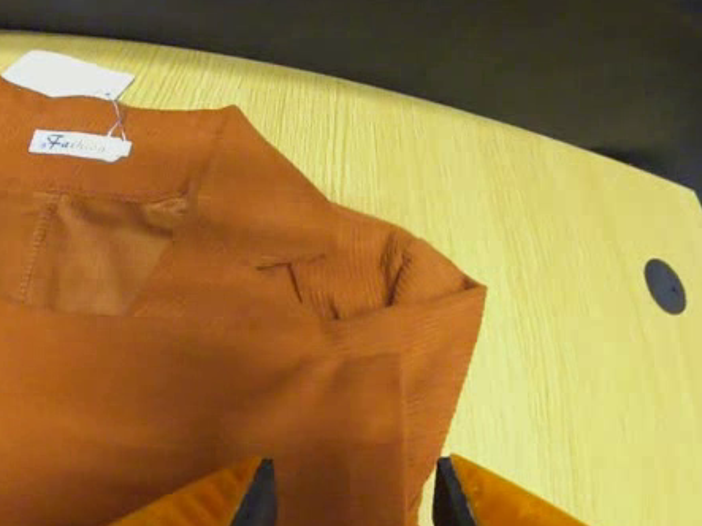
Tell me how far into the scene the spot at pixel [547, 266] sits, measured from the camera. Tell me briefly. Approximately 28.0 centimetres.
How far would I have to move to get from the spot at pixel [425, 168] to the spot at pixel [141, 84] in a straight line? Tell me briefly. About 15.8 centimetres.
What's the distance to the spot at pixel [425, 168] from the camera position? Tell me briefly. Approximately 27.1 centimetres.
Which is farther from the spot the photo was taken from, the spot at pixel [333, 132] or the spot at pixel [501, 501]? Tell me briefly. The spot at pixel [333, 132].
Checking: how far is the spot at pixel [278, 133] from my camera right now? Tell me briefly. 24.3 centimetres from the camera.
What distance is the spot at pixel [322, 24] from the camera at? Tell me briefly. Maybe 23.4 centimetres.
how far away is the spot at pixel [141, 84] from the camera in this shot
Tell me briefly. About 22.1 centimetres.
